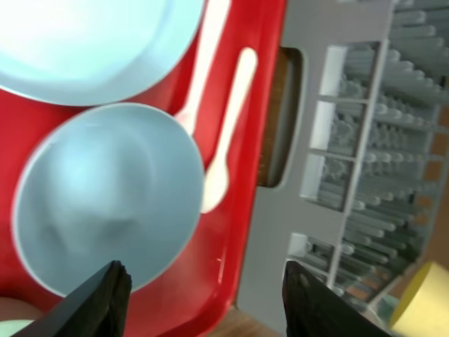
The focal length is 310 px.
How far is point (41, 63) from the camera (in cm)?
17.2
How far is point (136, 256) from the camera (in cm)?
21.2
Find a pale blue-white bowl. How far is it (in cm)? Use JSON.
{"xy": [108, 197], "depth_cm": 22.0}
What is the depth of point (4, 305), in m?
0.170
